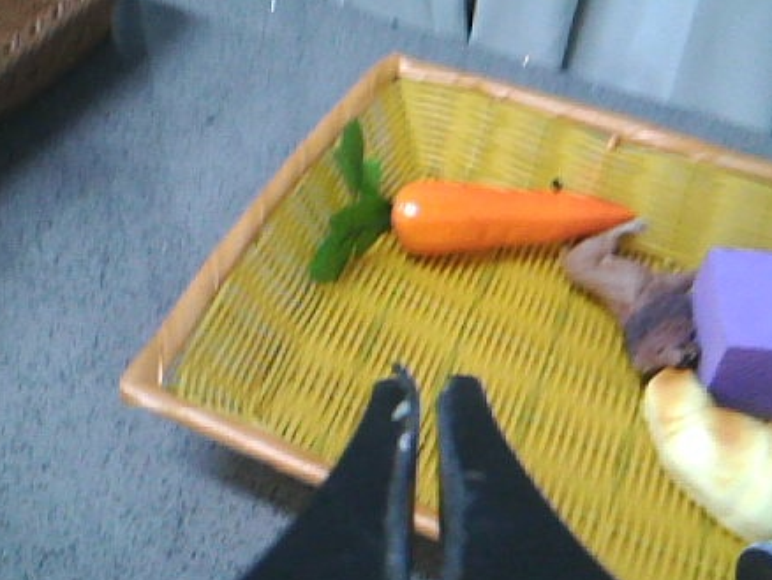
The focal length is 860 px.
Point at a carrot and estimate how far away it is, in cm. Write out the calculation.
Position in the image: (441, 215)
Edges: (392, 217), (633, 217)
Span in the image = 633 − 392 = 241 px
Physical span ≈ 13.9 cm
Distance = focal length × physical span / span in the image = 860 × 13.9 / 241 = 49.6 cm
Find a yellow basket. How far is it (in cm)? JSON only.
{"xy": [265, 360], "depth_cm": 41.4}
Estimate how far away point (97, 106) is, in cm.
58.6
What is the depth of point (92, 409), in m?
0.41
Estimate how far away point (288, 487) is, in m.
0.39
